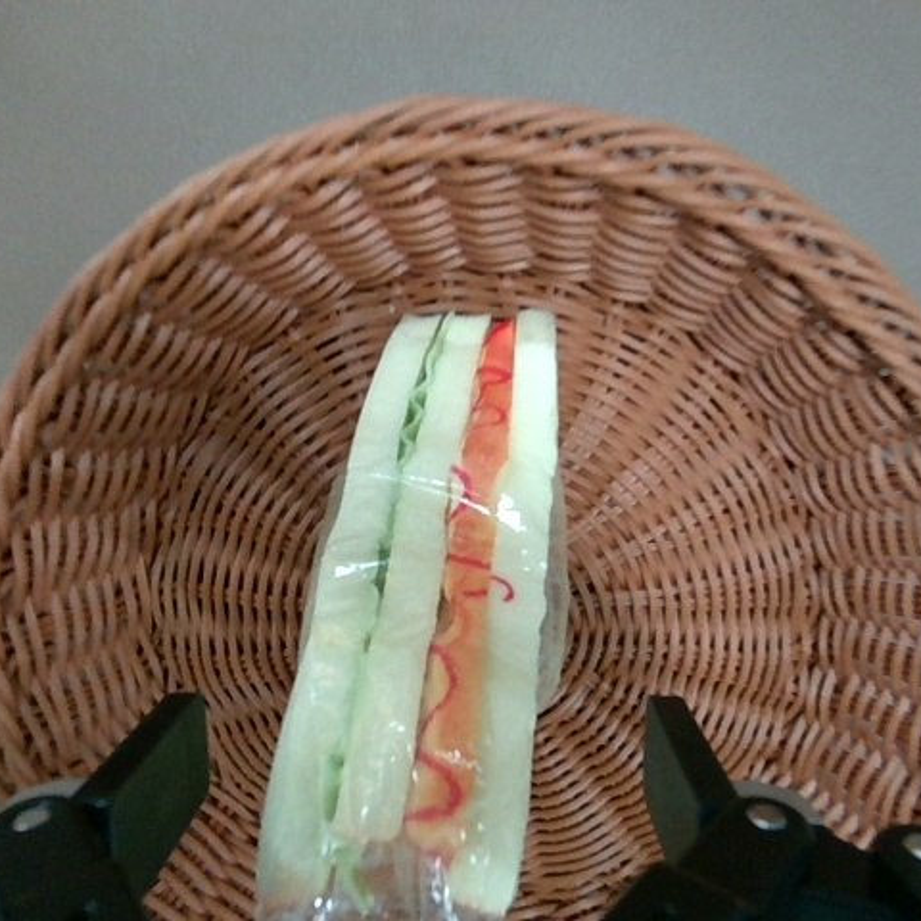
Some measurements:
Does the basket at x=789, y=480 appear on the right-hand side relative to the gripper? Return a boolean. true
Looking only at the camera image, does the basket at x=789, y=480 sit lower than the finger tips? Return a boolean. False.
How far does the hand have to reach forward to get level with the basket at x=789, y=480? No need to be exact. About 8 cm along the axis.
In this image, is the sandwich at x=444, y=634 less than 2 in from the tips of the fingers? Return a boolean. true
